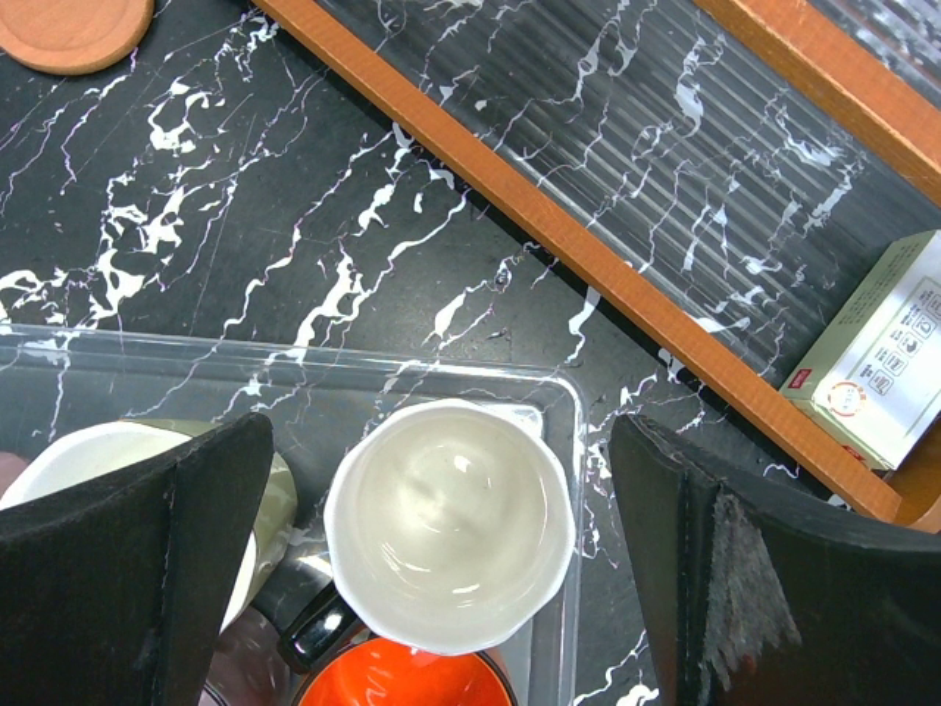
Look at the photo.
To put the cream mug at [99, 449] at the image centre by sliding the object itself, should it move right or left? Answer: right
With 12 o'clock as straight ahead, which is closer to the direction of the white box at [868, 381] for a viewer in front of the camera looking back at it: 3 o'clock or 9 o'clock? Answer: 9 o'clock
